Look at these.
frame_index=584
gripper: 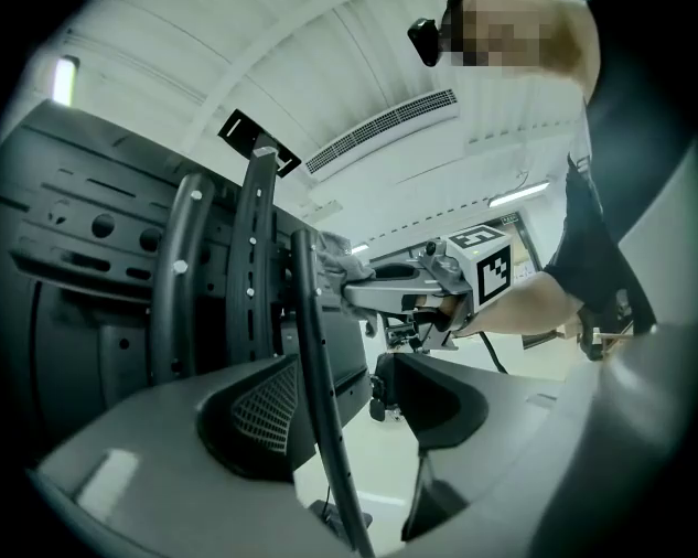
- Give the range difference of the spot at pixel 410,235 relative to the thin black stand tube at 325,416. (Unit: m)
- 3.26 m
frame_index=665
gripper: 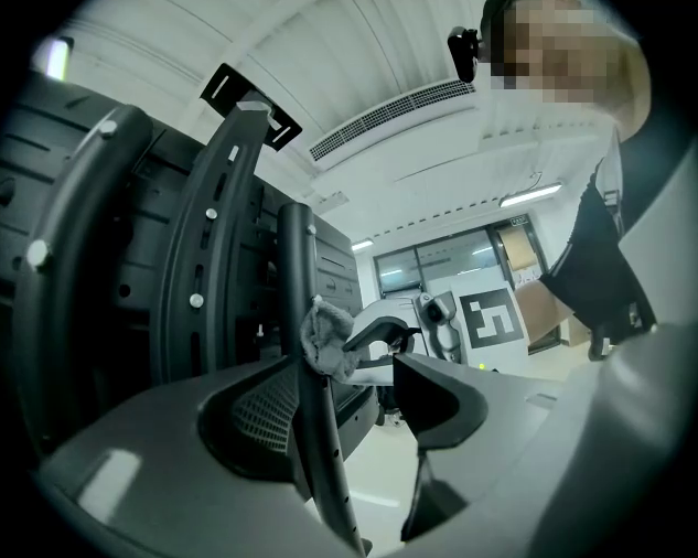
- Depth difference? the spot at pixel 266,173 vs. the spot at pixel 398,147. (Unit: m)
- 0.37 m
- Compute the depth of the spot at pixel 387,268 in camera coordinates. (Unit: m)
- 3.89 m
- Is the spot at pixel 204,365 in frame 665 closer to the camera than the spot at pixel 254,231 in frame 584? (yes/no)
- yes
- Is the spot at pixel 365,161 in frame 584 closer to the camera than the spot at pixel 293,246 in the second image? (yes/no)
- no
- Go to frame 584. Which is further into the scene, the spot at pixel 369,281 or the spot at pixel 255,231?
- the spot at pixel 255,231
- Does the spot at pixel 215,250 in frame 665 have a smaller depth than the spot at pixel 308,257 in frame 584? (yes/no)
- yes
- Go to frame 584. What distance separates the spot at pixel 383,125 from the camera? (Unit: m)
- 1.01 m
